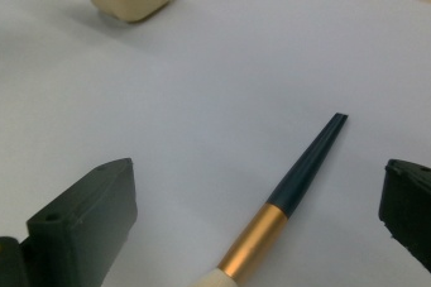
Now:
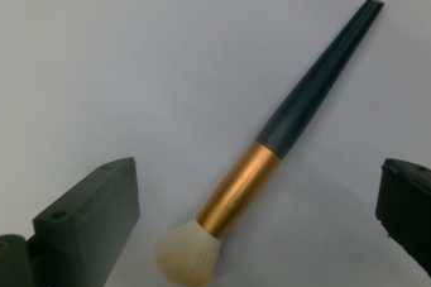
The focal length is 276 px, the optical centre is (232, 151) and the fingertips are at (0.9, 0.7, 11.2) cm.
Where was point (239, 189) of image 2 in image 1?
[254, 240]
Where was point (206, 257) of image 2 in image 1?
out of view
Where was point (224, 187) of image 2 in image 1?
[240, 240]
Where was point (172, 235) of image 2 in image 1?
[195, 283]
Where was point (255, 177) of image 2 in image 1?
[267, 231]
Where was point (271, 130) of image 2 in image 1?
[277, 195]
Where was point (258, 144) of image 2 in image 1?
[268, 205]
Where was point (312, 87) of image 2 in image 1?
[306, 164]
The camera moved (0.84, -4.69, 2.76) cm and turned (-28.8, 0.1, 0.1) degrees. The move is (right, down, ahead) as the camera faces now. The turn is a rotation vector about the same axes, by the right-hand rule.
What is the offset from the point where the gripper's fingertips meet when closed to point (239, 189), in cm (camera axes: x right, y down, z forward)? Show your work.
Match in image 1: (254, 240)
Lens distortion: small
With the camera's turn undone = (254, 240) rotated by (28.8, -0.1, -0.1) degrees = (253, 98)
Shift in y = 98 - 189 = -91 px
Pixels from centre = 98 - 151 = -53 px
Depth = (focal length · move down - pixels from centre · move ahead) / shift = (276 · (-4.69) - (-53) · 2.76) / (-91) = (-1294.44 - (-146.28)) / (-91) = -1148.16 / (-91) = 12.6 cm
Right of the camera = (x - centre x) · depth / focal length = (239 - 232) · 12.6 / 276 = 0.3 cm
Down from the camera = (y - centre y) · depth / focal length = (189 - 151) · 12.6 / 276 = 1.7 cm
From the fingertips = (right, down, depth) - fingertips = (0.3, 1.7, 12.6) - (0.9, 0.7, 11.2) = (-0.6, 1.0, 1.4) cm
Would closing now pinch that exact spot? maybe
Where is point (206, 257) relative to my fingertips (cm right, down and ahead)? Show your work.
Match in image 1: out of view, so can't triangulate
Estimated depth ≈ 12.0 cm
Right of the camera = (x - centre x) · depth / focal length = (206 - 232) · 12.0 / 276 = -1.1 cm
Down from the camera = (y - centre y) · depth / focal length = (257 - 151) · 12.0 / 276 = 4.6 cm
From the fingertips = (right, down, depth) - fingertips = (-1.1, 4.6, 12.0) - (0.9, 0.7, 11.2) = (-2.0, 3.9, 0.8) cm
Would closing now pinch that exact spot? no
